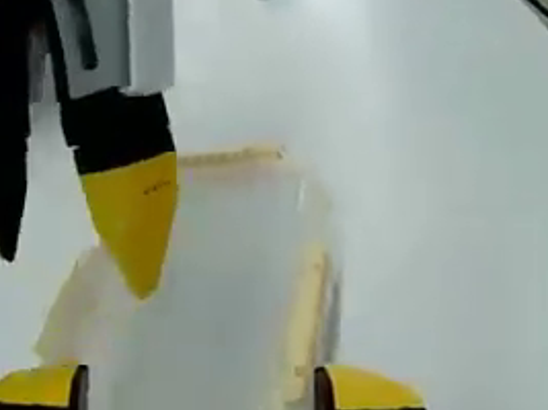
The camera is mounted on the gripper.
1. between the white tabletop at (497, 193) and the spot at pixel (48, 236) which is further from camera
spot at pixel (48, 236)
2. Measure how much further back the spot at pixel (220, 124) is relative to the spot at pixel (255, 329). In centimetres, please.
13.3
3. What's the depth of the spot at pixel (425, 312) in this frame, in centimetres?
21.1
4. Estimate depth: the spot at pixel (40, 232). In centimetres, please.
32.8
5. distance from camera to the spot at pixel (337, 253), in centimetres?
25.0
